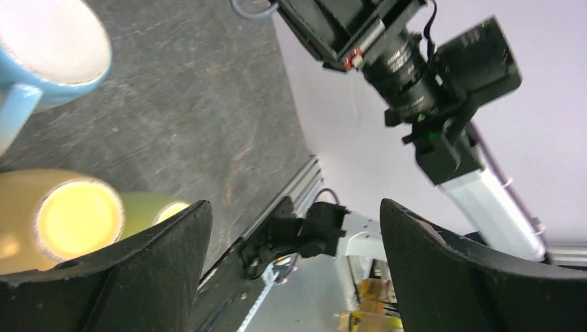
1. Q: lateral offset of the yellow mug seen at (61, 209) from the end effector's fingertips. [centimeters]
My estimate is 14.4cm to the left.
2. What forward advance puts the fingertips level with the yellow mug seen at (61, 209), in centimeters?
Roughly 1.7cm.
